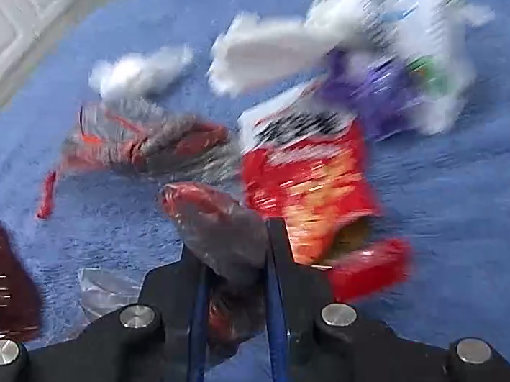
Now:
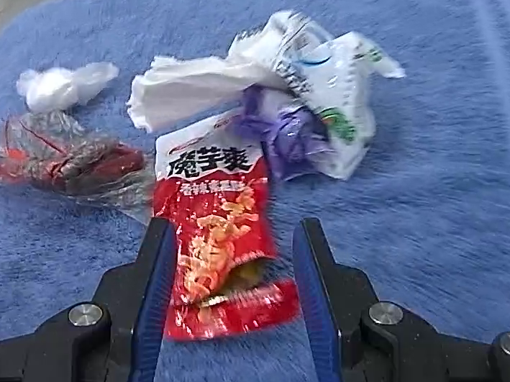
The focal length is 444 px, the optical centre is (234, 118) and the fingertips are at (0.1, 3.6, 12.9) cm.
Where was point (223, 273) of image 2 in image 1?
[327, 238]
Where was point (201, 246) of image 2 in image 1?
[298, 215]
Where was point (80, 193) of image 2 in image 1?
[162, 173]
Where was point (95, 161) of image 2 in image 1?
[176, 138]
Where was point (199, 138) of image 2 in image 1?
[285, 108]
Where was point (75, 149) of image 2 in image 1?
[155, 128]
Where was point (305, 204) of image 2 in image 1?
[406, 162]
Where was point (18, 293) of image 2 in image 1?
[98, 283]
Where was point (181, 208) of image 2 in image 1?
[271, 179]
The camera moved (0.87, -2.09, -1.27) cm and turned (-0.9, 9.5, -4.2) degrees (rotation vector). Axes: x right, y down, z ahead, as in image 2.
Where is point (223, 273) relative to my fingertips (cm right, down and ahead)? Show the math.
In image 1: (327, 238)
Lens distortion: small
Without the rotation = (327, 238) rotated by (0.9, -9.5, 4.2) degrees = (243, 232)
Disparity in y = 232 - 273 = -41 px
Pixels from centre = 232 - 118 = 114 px
Depth = (focal length * move down - pixels from centre * move ahead) / disparity = (444 * (-2.09) - 114 * (-1.27)) / (-41) = (-927.96 - (-144.78)) / (-41) = -783.18 / (-41) = 19.1 cm
Right of the camera: about -0.5 cm
Down from the camera: about 7.0 cm
Offset = (right, down, depth) - fingertips = (-0.5, 7.0, 19.1) - (0.1, 3.6, 12.9) = (-0.6, 3.4, 6.2) cm
Between the fingers? no
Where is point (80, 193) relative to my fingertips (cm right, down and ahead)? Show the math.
In image 1: (162, 173)
Lens distortion: too large to triangulate
Estimated depth: about 24.5 cm
Right of the camera: about -9.0 cm
Down from the camera: about 4.4 cm
Offset = (right, down, depth) - fingertips = (-9.0, 4.4, 24.5) - (0.1, 3.6, 12.9) = (-9.1, 0.8, 11.6) cm
Between the fingers? no
